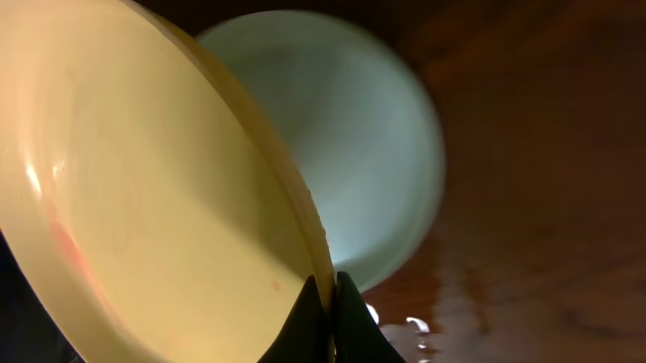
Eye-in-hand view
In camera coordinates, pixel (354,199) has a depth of 0.223 meters.
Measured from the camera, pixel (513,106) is 0.206 meters away.
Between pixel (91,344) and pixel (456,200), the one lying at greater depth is pixel (456,200).
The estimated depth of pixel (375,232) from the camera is 0.227 meters.
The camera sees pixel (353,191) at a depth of 0.222 meters.
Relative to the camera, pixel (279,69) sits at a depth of 0.205 meters.
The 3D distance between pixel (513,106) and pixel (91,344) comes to 0.271 meters.
